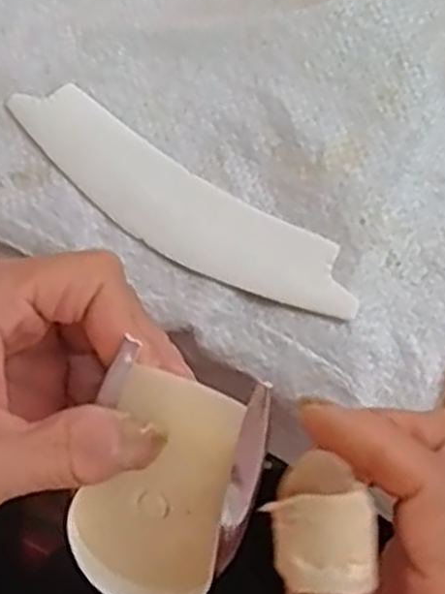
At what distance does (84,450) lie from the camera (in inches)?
8.10

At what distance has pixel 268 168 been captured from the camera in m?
0.311

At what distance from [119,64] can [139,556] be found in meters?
0.191

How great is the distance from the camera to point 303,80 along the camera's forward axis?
31.4 centimetres

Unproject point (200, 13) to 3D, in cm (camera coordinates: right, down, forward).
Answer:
(-0.9, -12.3, 32.1)

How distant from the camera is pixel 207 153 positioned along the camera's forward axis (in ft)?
1.024

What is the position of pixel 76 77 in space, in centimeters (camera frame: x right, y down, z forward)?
(-6.1, -9.2, 31.2)

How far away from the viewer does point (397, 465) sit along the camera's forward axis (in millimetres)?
198

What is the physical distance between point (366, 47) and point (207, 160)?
82 millimetres

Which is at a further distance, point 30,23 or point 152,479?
point 30,23

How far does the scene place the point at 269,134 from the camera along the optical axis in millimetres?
312

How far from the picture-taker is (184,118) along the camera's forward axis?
313mm

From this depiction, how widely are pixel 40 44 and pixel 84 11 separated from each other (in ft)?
0.081

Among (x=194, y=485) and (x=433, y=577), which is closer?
(x=433, y=577)

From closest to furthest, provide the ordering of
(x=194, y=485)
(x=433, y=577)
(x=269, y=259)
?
(x=433, y=577) < (x=194, y=485) < (x=269, y=259)

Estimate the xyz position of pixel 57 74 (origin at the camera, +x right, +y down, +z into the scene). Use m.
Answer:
(-0.069, -0.094, 0.312)

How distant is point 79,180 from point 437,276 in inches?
5.70

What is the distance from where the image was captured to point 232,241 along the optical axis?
0.987 ft

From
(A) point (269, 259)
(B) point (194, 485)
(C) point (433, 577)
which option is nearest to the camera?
(C) point (433, 577)

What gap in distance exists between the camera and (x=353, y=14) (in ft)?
1.038

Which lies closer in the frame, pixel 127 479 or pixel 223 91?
pixel 127 479

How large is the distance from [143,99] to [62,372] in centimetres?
12.8

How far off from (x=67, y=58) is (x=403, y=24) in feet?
0.468
